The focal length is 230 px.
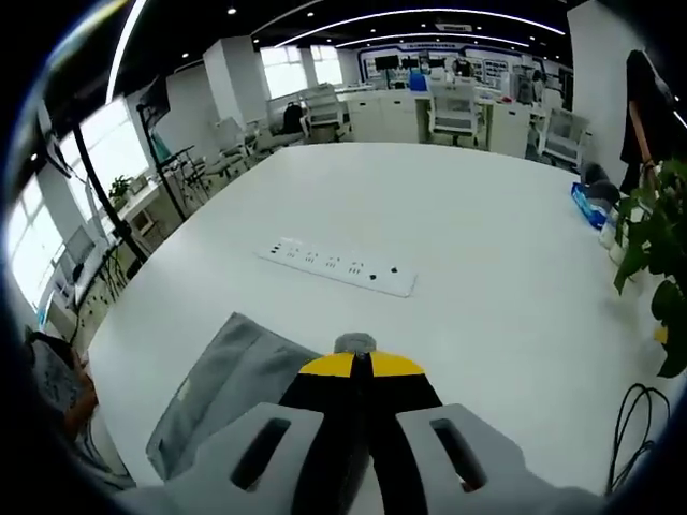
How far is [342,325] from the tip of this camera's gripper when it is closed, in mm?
163

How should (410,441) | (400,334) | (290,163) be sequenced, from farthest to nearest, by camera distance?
(290,163), (400,334), (410,441)

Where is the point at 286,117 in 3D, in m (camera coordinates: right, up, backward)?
(-0.813, 1.553, -2.230)

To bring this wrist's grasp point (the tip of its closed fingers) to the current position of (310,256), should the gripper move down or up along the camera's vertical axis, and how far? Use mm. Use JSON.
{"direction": "up", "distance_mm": 45}

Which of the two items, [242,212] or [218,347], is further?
[242,212]

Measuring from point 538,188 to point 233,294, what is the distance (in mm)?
742

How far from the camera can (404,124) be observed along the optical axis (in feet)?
7.03

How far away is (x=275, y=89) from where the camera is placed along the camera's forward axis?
4.07m

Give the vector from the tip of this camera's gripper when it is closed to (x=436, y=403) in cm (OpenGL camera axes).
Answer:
(1.7, 0.1, 6.4)

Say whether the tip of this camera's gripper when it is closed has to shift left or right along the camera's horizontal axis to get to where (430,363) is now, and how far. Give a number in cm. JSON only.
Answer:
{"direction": "right", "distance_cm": 7.4}

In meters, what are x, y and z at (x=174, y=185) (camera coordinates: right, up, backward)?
(-1.651, 0.599, -1.514)

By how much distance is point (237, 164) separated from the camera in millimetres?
3210

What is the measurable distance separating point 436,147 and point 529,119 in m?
1.84

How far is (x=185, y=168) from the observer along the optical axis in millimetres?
1589

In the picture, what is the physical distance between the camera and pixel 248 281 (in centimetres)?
36.6

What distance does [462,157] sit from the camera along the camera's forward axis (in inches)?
23.94

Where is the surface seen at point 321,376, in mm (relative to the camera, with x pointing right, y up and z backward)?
(-14, -52, -84)

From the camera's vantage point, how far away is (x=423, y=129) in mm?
2277

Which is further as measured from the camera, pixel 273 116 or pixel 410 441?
pixel 273 116

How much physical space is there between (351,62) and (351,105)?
5358mm

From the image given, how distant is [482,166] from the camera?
1.797 ft

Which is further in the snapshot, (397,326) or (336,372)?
(397,326)

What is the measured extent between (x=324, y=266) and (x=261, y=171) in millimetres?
621

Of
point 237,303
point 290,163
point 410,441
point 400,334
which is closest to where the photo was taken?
point 410,441

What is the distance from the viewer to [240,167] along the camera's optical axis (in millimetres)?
3112

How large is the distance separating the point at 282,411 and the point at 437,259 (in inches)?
12.68

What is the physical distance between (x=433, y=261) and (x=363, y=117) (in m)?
2.47
